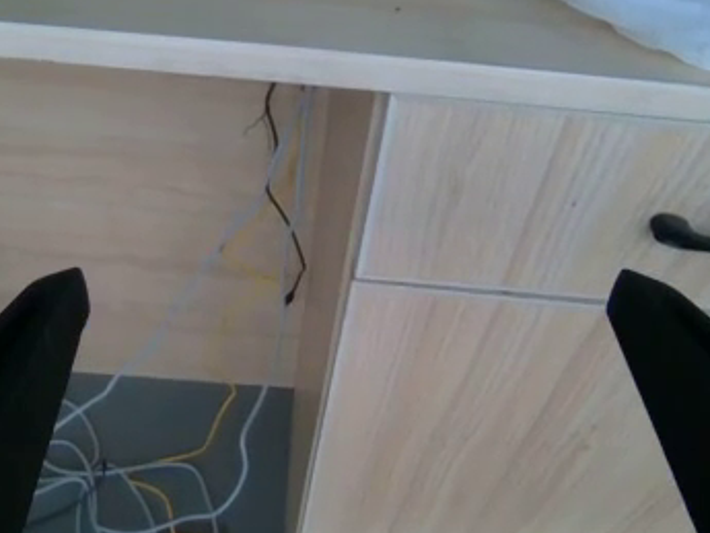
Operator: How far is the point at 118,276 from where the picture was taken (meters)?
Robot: 1.094 meters.
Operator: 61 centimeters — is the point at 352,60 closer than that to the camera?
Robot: Yes.
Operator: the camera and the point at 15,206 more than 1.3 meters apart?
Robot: No.
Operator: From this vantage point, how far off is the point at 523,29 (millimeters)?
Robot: 364 millimeters.
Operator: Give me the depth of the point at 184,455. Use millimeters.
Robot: 1183 millimeters.
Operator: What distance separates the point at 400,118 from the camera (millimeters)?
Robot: 347 millimeters.
